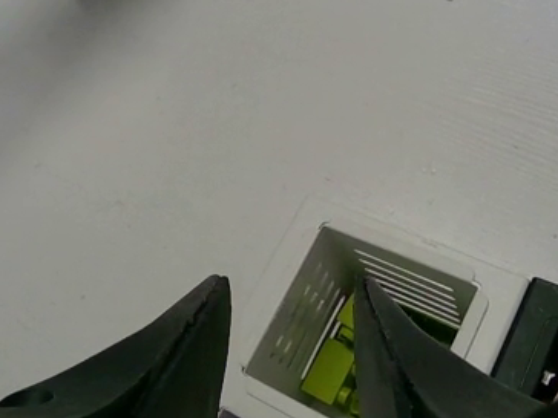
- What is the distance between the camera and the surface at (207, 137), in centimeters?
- Maybe 49.2 centimeters.
